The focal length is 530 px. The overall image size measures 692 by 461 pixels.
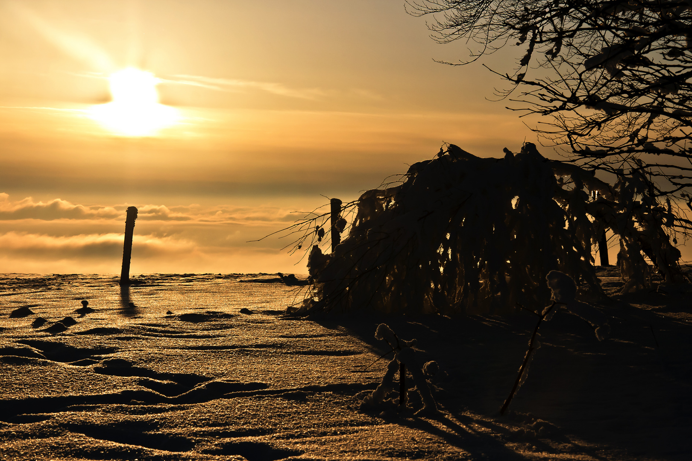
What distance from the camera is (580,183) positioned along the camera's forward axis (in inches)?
271

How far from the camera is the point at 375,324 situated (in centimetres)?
626

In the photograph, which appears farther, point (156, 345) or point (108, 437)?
point (156, 345)

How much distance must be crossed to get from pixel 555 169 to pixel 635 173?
94 centimetres

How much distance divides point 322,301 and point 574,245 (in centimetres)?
319

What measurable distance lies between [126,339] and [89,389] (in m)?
1.70

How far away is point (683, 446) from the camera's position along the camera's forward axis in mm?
2781

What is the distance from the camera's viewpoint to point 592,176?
7430mm

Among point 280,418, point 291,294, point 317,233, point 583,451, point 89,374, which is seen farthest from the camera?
point 291,294

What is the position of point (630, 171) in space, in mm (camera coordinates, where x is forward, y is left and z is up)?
(6125, -3290, 679)

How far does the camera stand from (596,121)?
253 inches

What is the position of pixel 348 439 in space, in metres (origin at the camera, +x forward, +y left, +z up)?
(2.95, -0.02, -1.17)

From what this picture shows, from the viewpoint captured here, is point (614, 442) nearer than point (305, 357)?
Yes

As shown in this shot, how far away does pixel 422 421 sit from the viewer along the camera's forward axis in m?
3.26

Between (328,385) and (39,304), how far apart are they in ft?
19.6

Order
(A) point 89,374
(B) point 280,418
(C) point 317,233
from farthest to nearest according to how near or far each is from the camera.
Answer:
(C) point 317,233 > (A) point 89,374 > (B) point 280,418

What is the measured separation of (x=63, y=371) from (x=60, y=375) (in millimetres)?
114

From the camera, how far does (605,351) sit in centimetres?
467

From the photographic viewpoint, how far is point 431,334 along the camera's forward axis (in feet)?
18.5

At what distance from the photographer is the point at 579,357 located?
453 centimetres

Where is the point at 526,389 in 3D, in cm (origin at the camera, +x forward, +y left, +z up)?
(385, -131, -115)

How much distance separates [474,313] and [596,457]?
13.6 feet

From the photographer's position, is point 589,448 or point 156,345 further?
point 156,345
